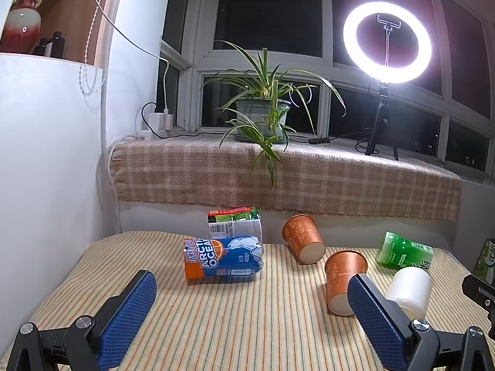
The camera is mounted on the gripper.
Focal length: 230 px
In this image, which is closer: the green bottle or the striped cloth located at column 319, row 179? the green bottle
Figure out the length of the orange paper cup located at column 300, row 232. I need it in mm. Roughly is fine. 100 mm
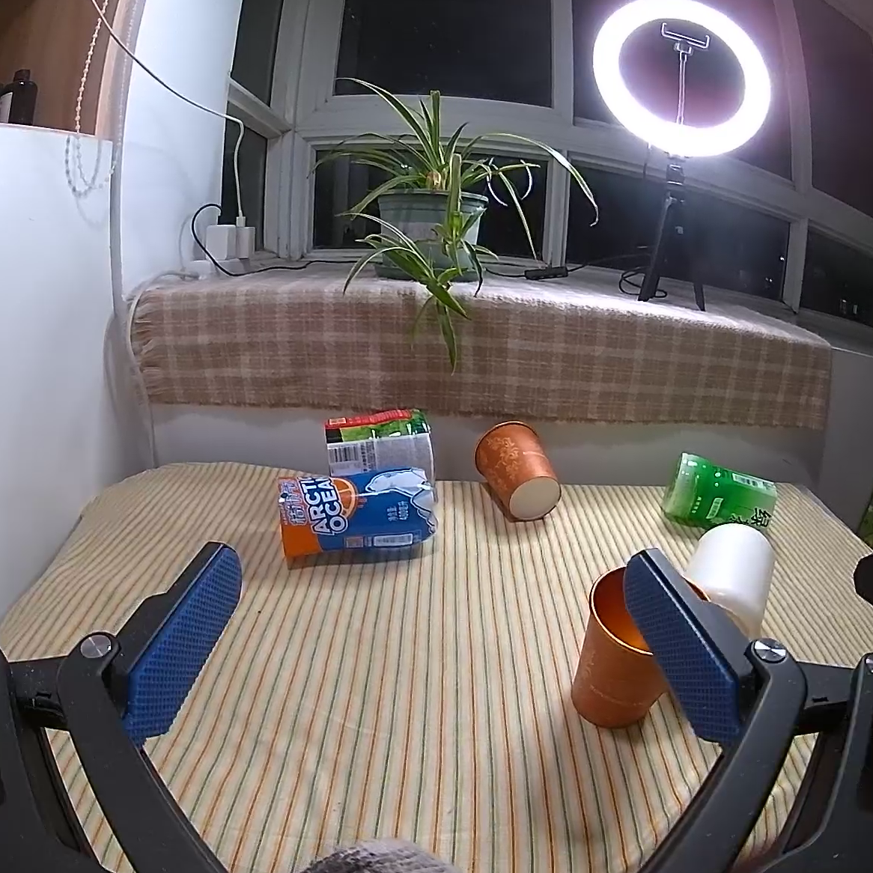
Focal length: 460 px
In this image, which is closer: the white cup located at column 728, row 565 or the orange metal cup located at column 512, row 460? the white cup
Figure out the length of the orange metal cup located at column 512, row 460. I need it in mm. Roughly is fine. 100 mm
